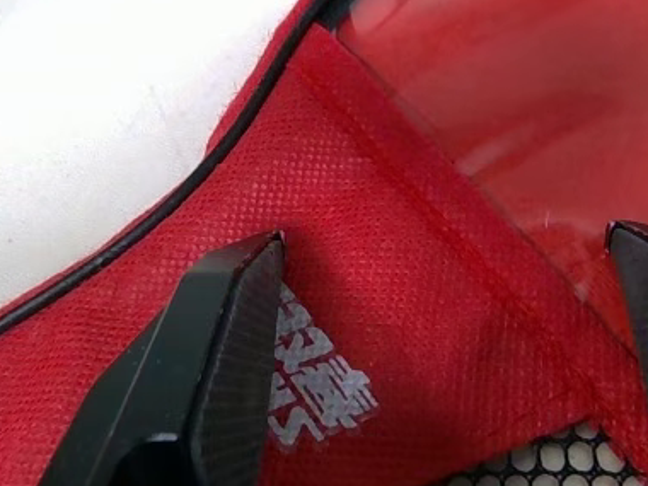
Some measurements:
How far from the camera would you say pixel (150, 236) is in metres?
0.114 metres
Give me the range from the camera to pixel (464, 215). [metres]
0.106 metres
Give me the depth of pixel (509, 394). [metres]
0.098 metres
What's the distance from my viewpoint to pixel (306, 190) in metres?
0.113 metres
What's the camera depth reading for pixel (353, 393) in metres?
0.104 metres
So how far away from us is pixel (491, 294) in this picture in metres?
0.103 metres
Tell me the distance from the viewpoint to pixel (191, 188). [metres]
0.116 metres
